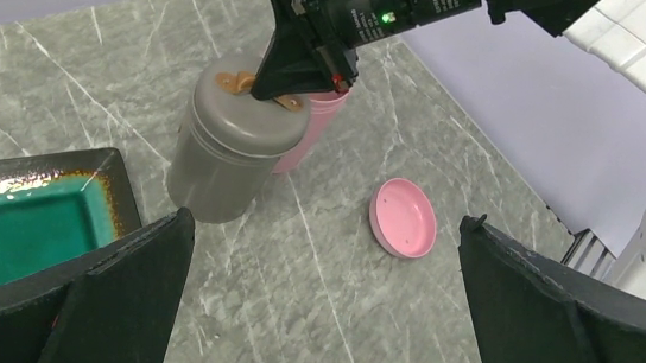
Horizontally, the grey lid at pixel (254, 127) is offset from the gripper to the left.
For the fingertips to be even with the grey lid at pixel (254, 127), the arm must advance 0.203 metres.
